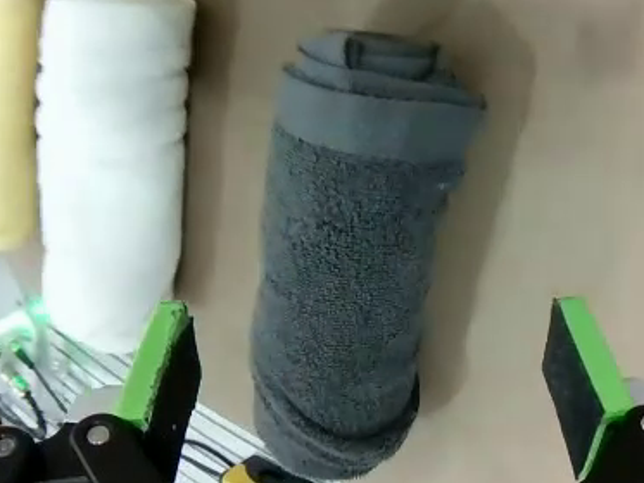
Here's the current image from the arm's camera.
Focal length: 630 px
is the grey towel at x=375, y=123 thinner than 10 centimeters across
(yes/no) Yes.
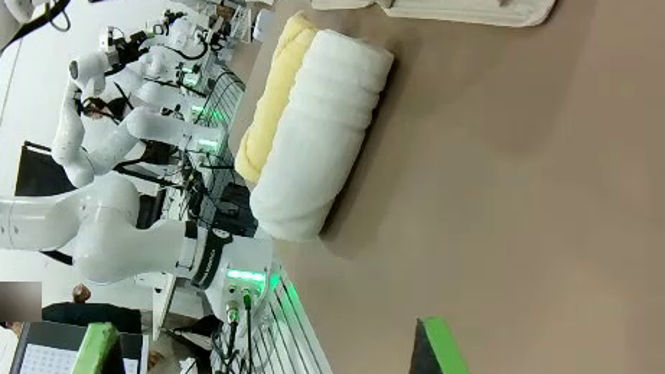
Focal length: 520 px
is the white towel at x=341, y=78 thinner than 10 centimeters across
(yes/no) Yes.
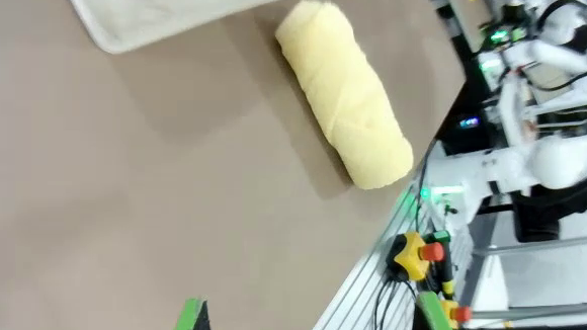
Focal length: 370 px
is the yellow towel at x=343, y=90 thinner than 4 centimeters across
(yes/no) No.
